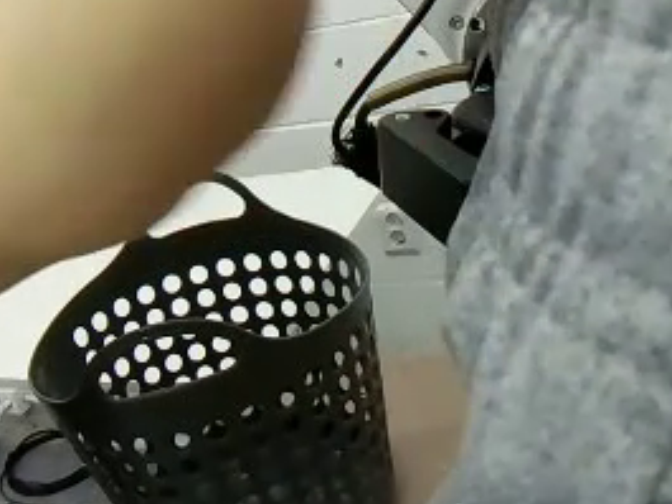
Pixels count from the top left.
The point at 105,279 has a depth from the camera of 0.69 m.
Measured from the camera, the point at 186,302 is 0.73 m away.
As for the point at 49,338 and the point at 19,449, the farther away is the point at 19,449.
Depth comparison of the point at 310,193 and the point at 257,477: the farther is the point at 310,193.
